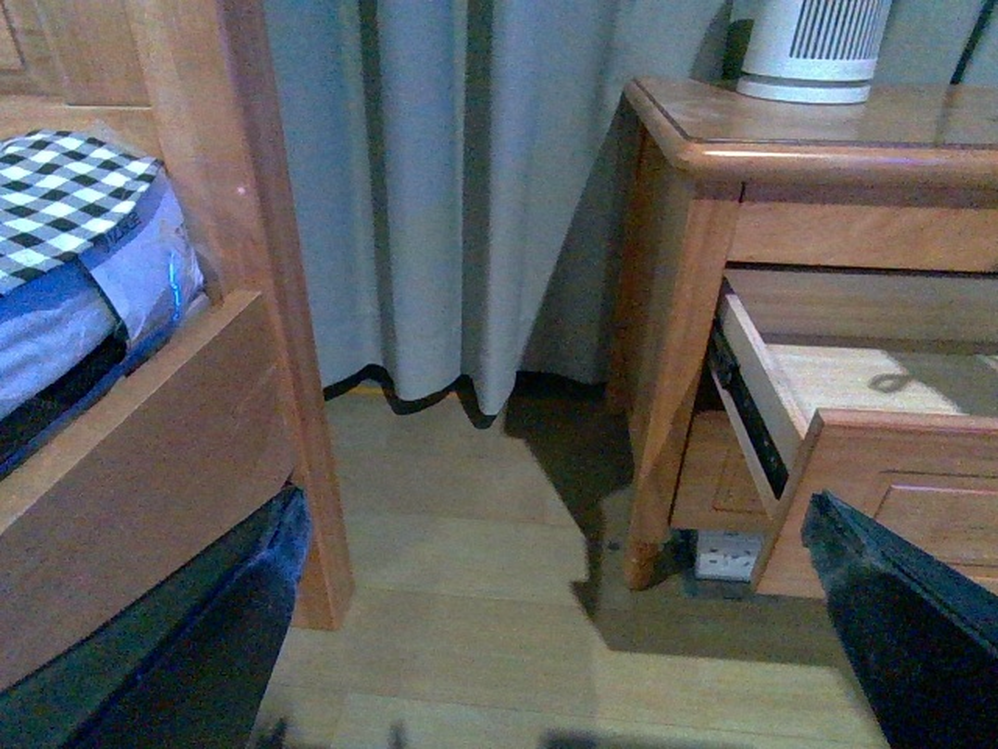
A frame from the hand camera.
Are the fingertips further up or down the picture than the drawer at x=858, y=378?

down

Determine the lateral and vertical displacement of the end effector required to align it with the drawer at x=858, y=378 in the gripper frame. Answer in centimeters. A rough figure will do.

right 26, then down 16

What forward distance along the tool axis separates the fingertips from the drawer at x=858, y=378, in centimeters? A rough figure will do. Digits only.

32

